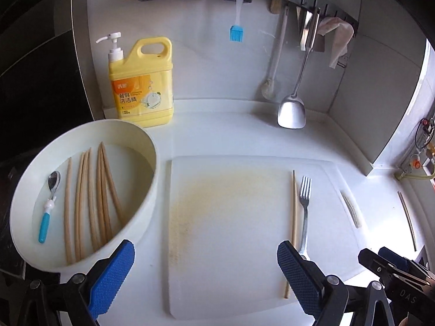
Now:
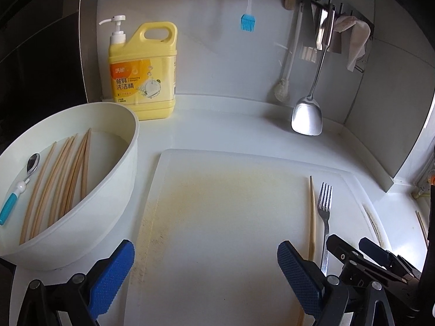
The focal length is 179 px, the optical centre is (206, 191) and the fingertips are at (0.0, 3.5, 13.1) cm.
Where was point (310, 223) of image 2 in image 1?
[293, 210]
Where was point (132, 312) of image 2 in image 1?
[174, 287]
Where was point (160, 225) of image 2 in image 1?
[183, 221]
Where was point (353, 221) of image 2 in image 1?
[331, 206]
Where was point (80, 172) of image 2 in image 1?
[107, 184]
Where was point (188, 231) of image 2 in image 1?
[204, 223]
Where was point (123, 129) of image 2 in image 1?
[135, 143]
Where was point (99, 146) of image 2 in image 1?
[115, 157]
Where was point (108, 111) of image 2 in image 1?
[117, 127]
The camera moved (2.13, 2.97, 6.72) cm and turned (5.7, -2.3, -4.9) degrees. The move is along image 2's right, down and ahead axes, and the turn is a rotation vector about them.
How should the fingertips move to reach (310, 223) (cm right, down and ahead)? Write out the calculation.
Same point in image 1: (293, 210)
Lens distortion: too large to triangulate
Estimated depth ≈ 19.4 cm
Right of the camera ≈ 13.0 cm
Down from the camera ≈ 4.0 cm
From the fingertips = (right, down, depth) - fingertips = (13.0, 4.0, 19.4) - (0.0, 3.5, 13.1) = (13.0, 0.5, 6.3) cm
Between the fingers? no
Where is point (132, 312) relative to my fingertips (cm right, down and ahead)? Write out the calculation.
Same point in image 1: (174, 287)
Lens distortion: too large to triangulate
Estimated depth ≈ 11.8 cm
Right of the camera ≈ -6.3 cm
Down from the camera ≈ 10.4 cm
From the fingertips = (right, down, depth) - fingertips = (-6.3, 10.4, 11.8) - (0.0, 3.5, 13.1) = (-6.3, 6.9, -1.3) cm
Between the fingers? no
